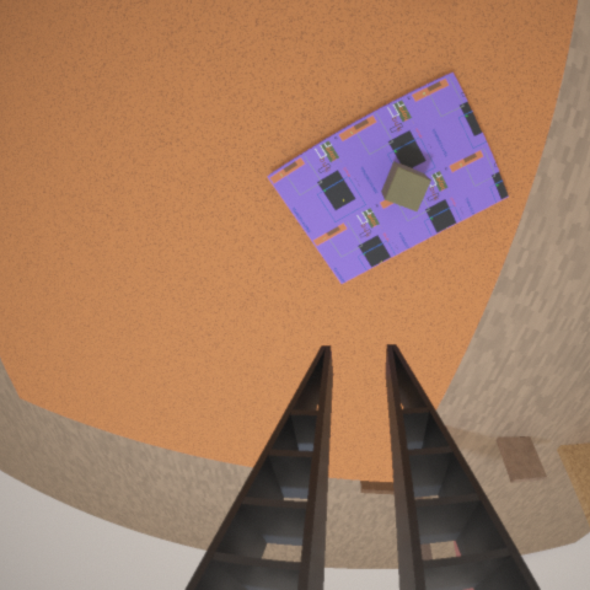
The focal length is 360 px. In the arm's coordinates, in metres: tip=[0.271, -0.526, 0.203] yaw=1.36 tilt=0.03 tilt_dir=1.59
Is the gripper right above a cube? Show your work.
Cube: at (406, 186)
Where the gripper would land: (347, 173)
Offset right in the picture ≈ 0.056 m
Offset up in the picture ≈ -0.007 m
Picture right, in the arm's axes = (cos(yaw), sin(yaw)) = (cos(1.36), sin(1.36)) = (0.209, 0.978)
Picture up, in the arm's axes = (-sin(yaw), cos(yaw)) = (-0.978, 0.209)
Move = offset right * picture right + offset up * picture up = 0.056 * (0.209, 0.978) + (-0.007) * (-0.978, 0.209) = (0.019, 0.053) m
Target = tip + move = (0.271, -0.526) + (0.019, 0.053) = (0.290, -0.473) m
Length of the move = sqrt(0.019^2 + 0.053^2) = 0.056 m
Lined up (within 0.02 m)? 0.056 >= 0.02, so no
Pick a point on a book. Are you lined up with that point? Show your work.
Book: at (363, 164)
Where the gripper would land: (347, 173)
Offset right in the picture ≈ 0.016 m
Offset up in the picture ≈ 0.010 m
Picture right, in the arm's axes = (cos(yaw), sin(yaw)) = (cos(1.36), sin(1.36)) = (0.209, 0.978)
Picture up, in the arm's axes = (-sin(yaw), cos(yaw)) = (-0.978, 0.209)
Move = offset right * picture right + offset up * picture up = 0.016 * (0.209, 0.978) + 0.010 * (-0.978, 0.209) = (-0.006, 0.018) m
Target = tip + move = (0.271, -0.526) + (-0.006, 0.018) = (0.265, -0.508) m
Length of the move = sqrt((-0.006)^2 + 0.018^2) = 0.019 m
Lined up (within 0.02 m)? 0.019 < 0.02, so yes
